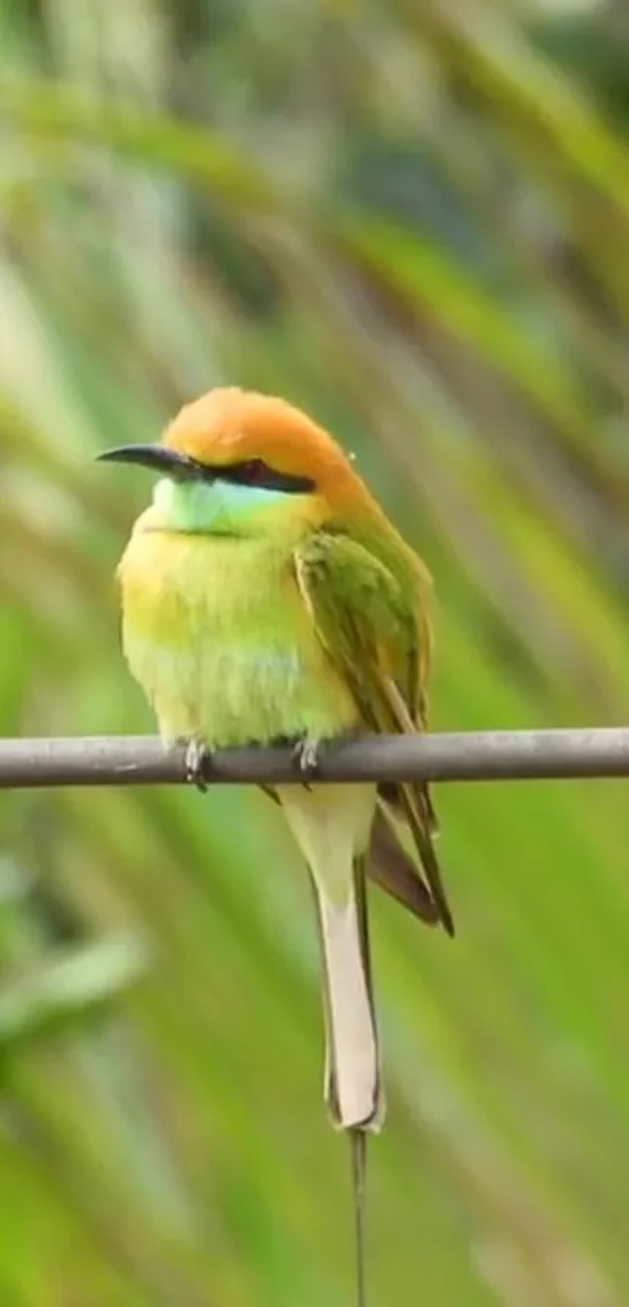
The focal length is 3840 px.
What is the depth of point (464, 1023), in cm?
85.0
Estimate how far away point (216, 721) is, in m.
0.802
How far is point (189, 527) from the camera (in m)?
0.789
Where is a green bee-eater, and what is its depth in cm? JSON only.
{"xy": [289, 663], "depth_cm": 79.6}
